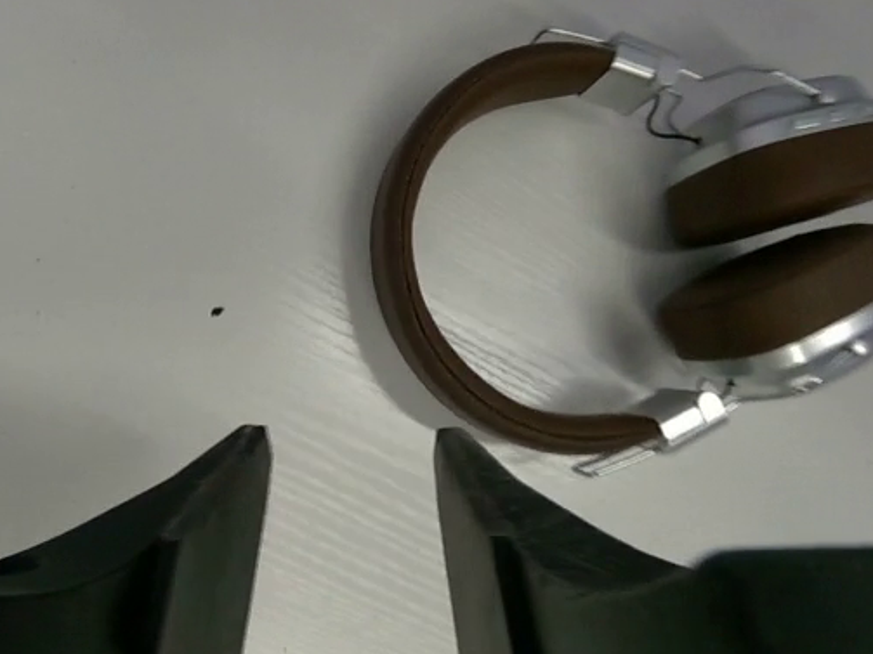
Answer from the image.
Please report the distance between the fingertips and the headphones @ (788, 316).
6 in
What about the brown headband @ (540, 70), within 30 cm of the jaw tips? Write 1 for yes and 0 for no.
1
